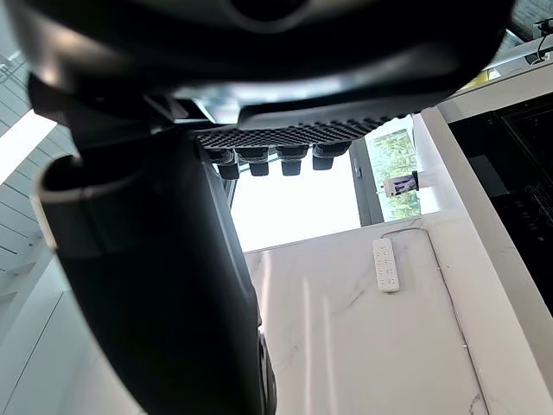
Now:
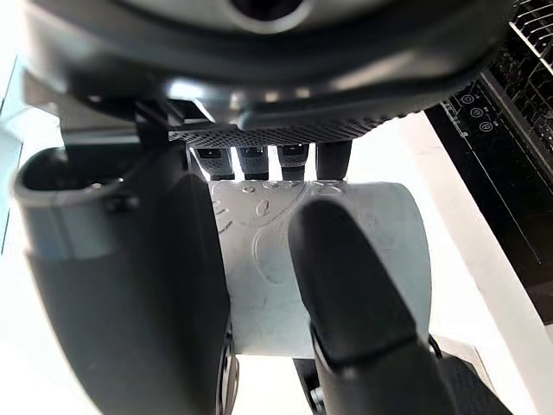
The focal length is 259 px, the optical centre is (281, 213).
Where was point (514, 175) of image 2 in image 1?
out of view
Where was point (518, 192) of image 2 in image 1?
out of view
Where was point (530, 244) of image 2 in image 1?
out of view
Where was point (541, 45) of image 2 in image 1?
out of view
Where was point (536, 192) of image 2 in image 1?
out of view
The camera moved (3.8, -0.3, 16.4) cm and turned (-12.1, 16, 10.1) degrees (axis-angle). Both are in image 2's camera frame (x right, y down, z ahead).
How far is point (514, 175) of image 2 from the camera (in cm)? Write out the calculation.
In image 1: out of view, so can't triangulate
Depth ≈ 31.2 cm
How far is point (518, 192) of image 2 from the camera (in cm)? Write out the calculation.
In image 1: out of view, so can't triangulate
Depth ≈ 30.4 cm
